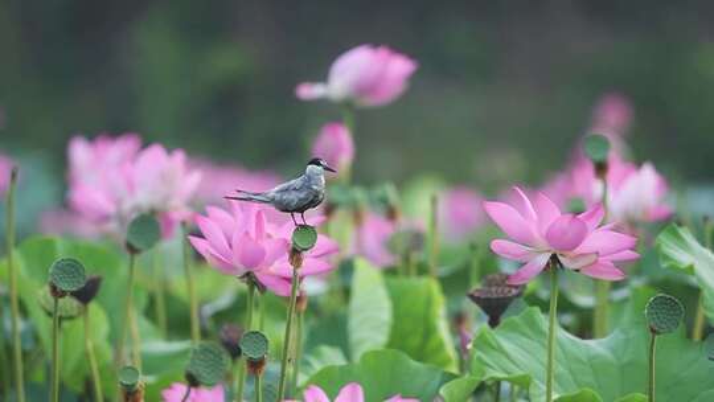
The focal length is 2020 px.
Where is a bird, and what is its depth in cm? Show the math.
Pixel: (294, 192)
Endpoints: (226, 199), (336, 171)
Apparent size = √((336 - 226)² + (199 - 171)²) = 114 px
Real size ≈ 19.4 cm
Distance from the camera = focal length × real size / apparent size = 2020 × 19.4 / 114 = 343.8 cm
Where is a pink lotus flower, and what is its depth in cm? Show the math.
Pixel: (558, 238)
Endpoints: (484, 209), (637, 257)
Apparent size = √((637 - 484)² + (257 - 209)²) = 160 px
Real size ≈ 27.2 cm
Distance from the camera = focal length × real size / apparent size = 2020 × 27.2 / 160 = 343.4 cm
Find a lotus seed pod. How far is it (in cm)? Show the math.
Pixel: (495, 300)
Endpoints: (476, 304), (521, 291)
Apparent size = √((521 - 476)² + (304 - 291)²) = 47 px
Real size ≈ 9.0 cm
Distance from the camera = focal length × real size / apparent size = 2020 × 9.0 / 47 = 386.8 cm
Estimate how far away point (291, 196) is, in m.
3.464
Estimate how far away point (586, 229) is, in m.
3.374
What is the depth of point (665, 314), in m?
3.399
